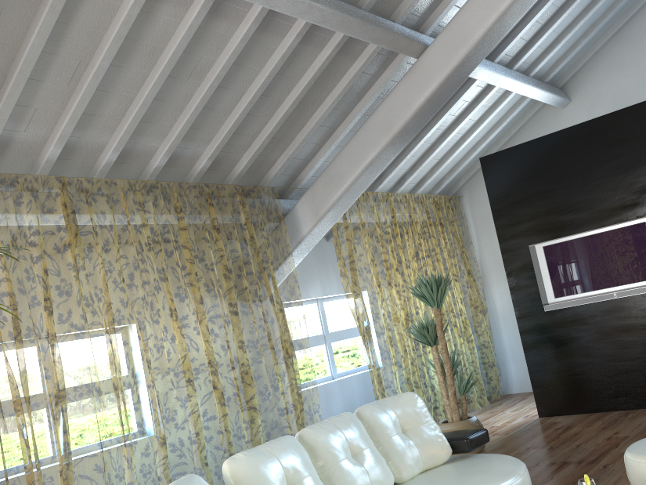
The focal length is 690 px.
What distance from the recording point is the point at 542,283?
6.50 metres

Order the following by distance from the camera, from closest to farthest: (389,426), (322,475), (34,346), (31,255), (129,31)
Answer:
(322,475)
(389,426)
(129,31)
(31,255)
(34,346)

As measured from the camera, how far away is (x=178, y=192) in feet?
33.8

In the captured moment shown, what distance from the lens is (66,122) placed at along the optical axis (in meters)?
4.38

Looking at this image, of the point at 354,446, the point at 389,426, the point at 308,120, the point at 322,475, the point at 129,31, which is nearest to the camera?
the point at 322,475

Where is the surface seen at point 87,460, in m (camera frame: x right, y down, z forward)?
(-2.96, 2.74, 8.77)

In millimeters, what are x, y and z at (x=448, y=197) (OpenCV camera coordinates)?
(2802, -997, 15467)

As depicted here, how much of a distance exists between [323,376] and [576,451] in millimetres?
3243

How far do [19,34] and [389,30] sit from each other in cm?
251

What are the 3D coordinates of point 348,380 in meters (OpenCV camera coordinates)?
(0.29, 1.54, 7.73)

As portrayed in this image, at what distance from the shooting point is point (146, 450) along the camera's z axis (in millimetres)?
9029

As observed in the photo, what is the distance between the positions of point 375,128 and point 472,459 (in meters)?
2.98

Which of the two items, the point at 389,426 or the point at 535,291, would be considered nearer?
the point at 389,426

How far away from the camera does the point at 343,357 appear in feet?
26.2

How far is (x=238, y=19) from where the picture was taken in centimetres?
454

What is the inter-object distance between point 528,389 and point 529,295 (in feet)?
7.44

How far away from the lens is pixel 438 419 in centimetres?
1249

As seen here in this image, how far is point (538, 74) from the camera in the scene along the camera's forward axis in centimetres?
758

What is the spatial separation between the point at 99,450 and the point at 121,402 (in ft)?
2.80

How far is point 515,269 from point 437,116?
174 centimetres

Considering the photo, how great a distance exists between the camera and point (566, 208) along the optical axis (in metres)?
6.38

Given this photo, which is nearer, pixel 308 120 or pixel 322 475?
pixel 322 475
